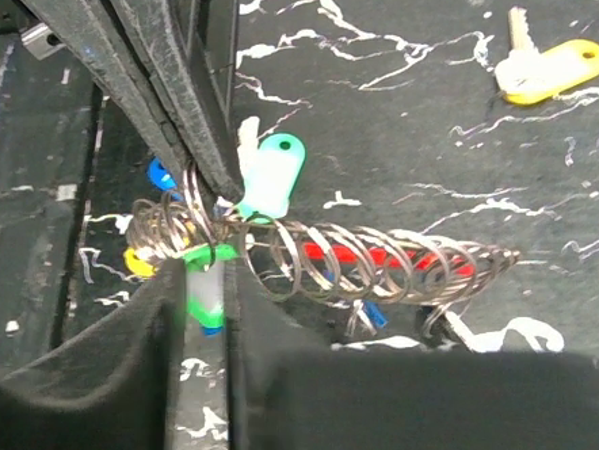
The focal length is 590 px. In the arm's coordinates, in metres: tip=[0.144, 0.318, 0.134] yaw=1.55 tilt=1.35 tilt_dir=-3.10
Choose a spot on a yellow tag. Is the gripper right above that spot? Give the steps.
Yellow tag: at (572, 61)
Where the gripper would land: (280, 362)
Error right in the image ≈ 0.145 m
Error up in the image ≈ 0.126 m
Image right, in the arm's axes = (cos(yaw), sin(yaw)) = (cos(1.55), sin(1.55)) = (0.021, 1.000)
Image up, in the arm's axes = (-sin(yaw), cos(yaw)) = (-1.000, 0.021)
Move = error right × image right + error up × image up = 0.145 × (0.021, 1.000) + 0.126 × (-1.000, 0.021) = (-0.123, 0.148) m
Target = tip + move = (0.144, 0.318) + (-0.123, 0.148) = (0.021, 0.466) m
Distance to move = √((-0.123)² + 0.148²) = 0.192 m
Lined up (within 0.02 m)? 0.192 ≥ 0.02, so no
